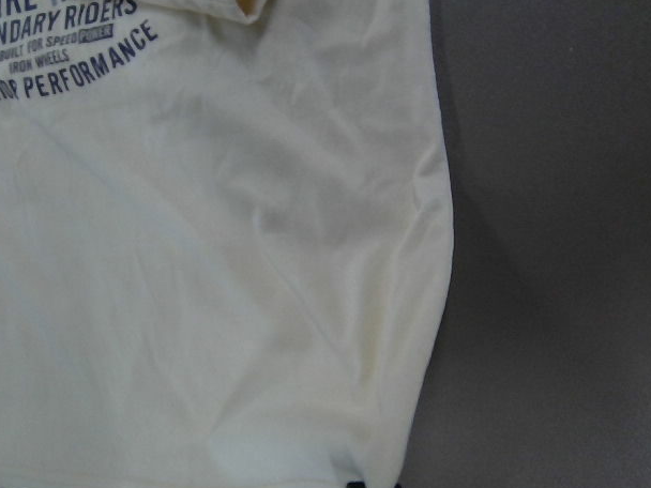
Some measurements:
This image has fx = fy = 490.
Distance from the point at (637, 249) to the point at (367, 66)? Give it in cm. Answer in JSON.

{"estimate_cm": 13.0}

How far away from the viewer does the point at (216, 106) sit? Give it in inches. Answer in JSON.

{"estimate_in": 9.0}

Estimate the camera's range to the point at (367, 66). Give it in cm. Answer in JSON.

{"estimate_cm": 20.8}

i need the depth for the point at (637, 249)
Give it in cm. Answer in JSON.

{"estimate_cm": 19.0}

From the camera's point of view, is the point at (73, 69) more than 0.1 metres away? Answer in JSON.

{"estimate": true}

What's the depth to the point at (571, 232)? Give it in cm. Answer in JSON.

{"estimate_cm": 19.6}

